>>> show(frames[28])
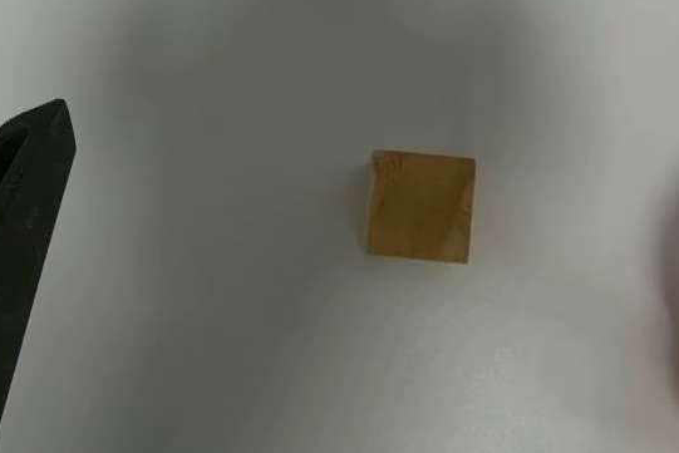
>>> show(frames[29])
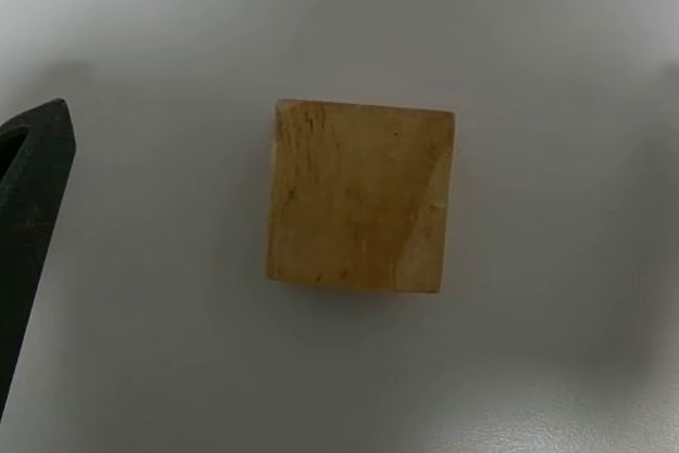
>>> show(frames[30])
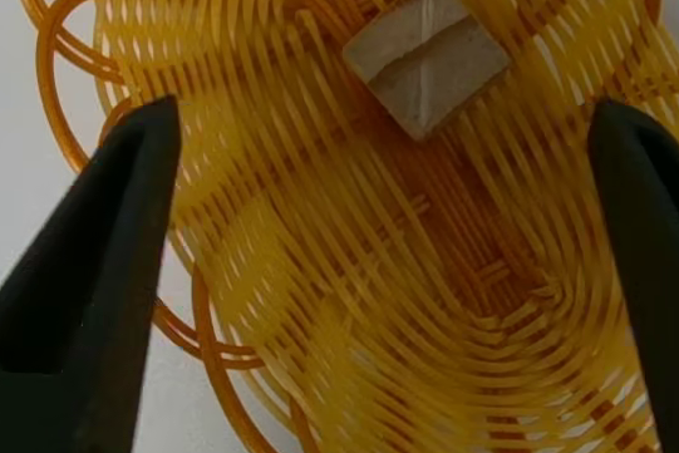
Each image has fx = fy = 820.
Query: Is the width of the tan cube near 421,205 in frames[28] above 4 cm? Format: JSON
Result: {"result": false}
